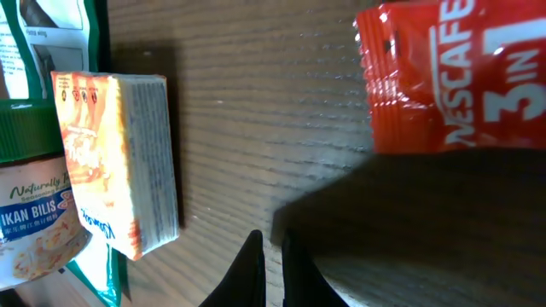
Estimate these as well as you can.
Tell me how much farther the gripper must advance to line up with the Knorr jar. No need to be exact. 3 centimeters
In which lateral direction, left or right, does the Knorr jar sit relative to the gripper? Left
